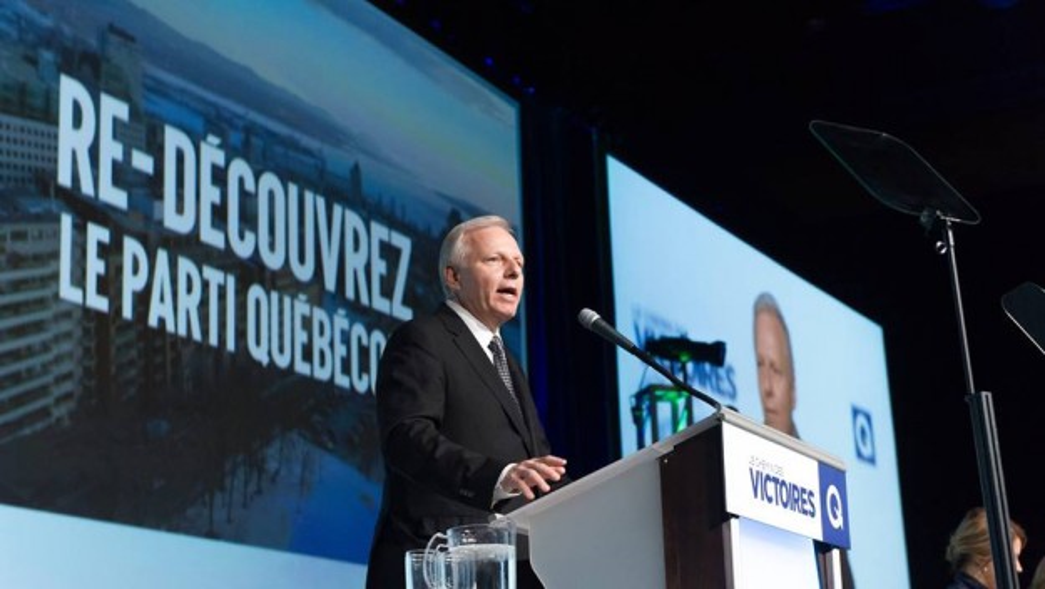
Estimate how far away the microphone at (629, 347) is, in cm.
242.6
